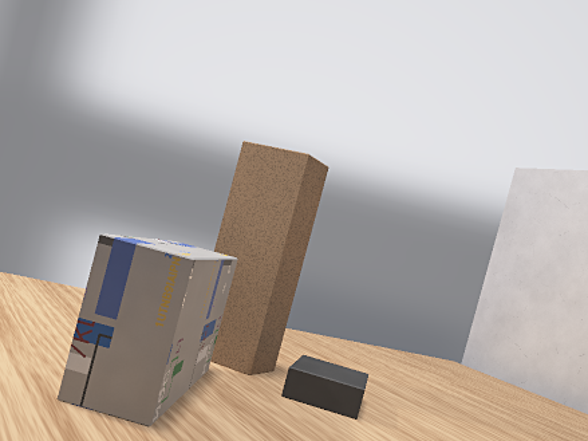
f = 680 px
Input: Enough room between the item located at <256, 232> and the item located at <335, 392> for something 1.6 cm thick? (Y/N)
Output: Y
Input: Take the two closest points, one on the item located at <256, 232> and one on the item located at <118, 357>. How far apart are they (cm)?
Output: About 3.4 cm
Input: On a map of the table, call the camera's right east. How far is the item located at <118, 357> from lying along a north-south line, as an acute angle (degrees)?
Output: About 3 degrees
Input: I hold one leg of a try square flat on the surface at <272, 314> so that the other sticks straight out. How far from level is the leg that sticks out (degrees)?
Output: About 1 degree
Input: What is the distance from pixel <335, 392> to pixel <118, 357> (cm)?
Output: About 19.1 cm
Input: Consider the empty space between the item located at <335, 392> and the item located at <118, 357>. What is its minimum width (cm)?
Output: About 5.8 cm
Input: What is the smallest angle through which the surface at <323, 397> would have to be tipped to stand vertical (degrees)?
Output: About 0 degrees
